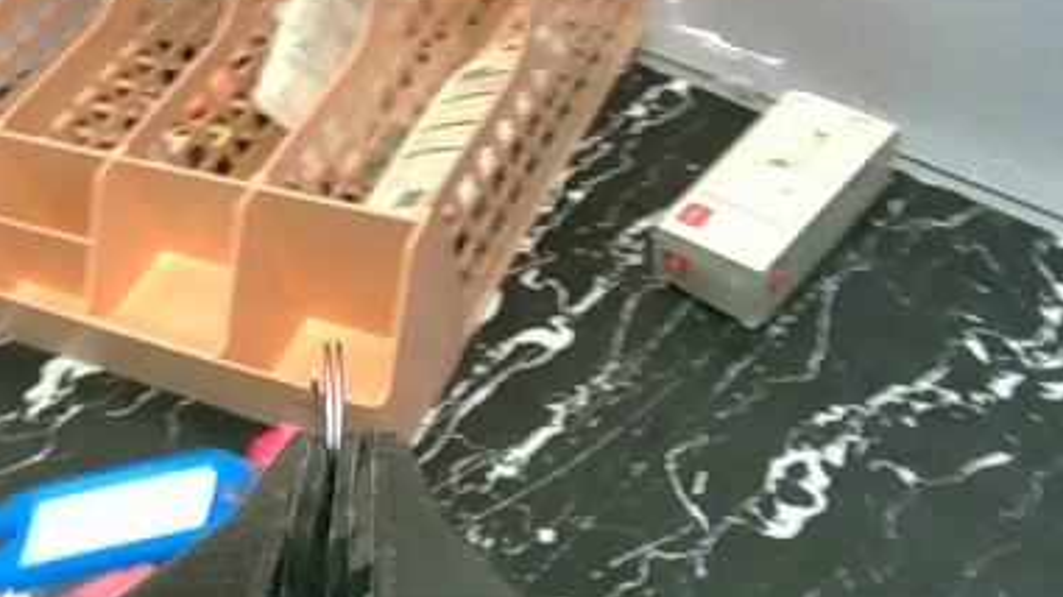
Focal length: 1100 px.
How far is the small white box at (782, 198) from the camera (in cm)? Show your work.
Real span ≈ 11.9 cm
Endpoints: (690, 292), (867, 114)
Apparent span = √((867 - 690)² + (292 - 114)²) = 251 px
Depth = focal length · real span / apparent span = 1100 · 11.9 / 251 = 52.2 cm
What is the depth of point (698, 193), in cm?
49.1
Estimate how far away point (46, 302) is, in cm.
56.1
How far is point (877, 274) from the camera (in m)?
0.485
